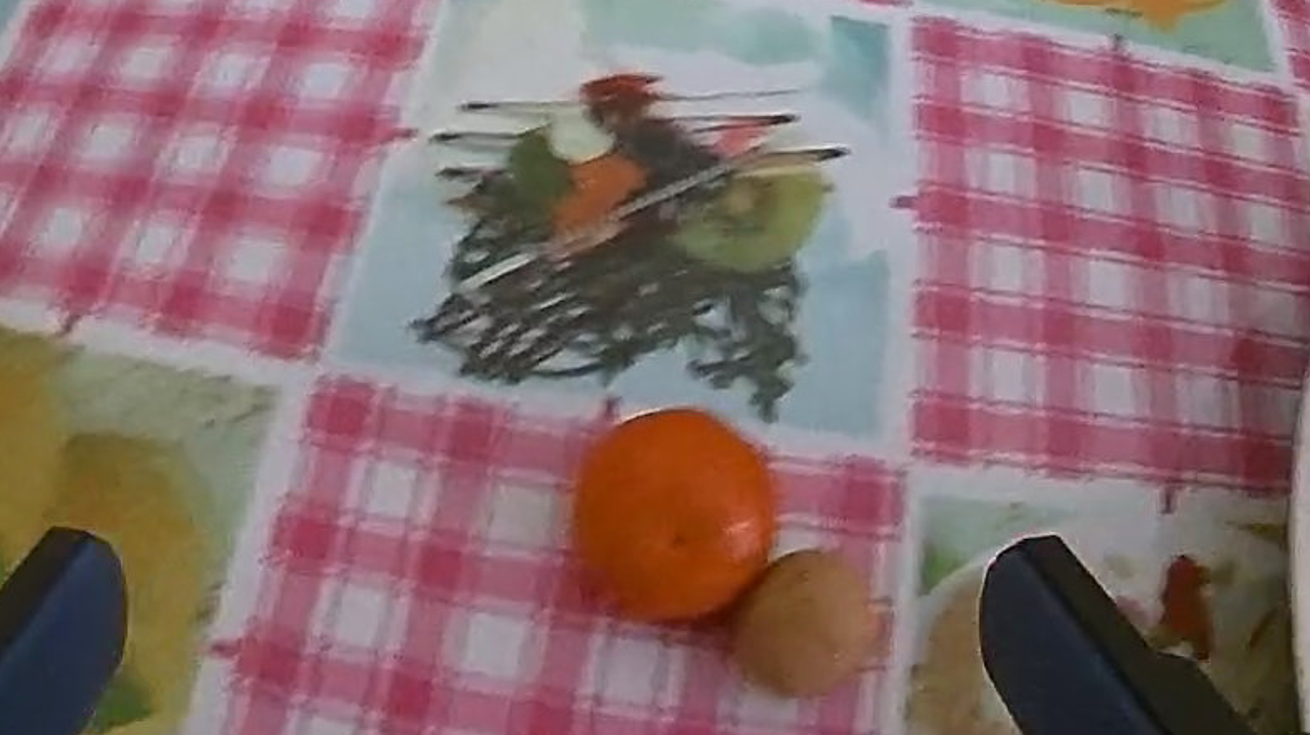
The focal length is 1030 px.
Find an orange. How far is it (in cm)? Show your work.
Position in the image: (670, 495)
Opposite edges: (673, 410), (673, 621)
Apparent size = 621 - 410 = 211 px
Real size ≈ 3.7 cm
Depth = focal length * real size / apparent size = 1030 * 3.7 / 211 = 18.1 cm
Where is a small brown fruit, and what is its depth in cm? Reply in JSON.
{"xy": [800, 633], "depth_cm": 16.1}
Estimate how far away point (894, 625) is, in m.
0.180
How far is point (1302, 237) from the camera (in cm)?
21.8
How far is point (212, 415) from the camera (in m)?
0.208
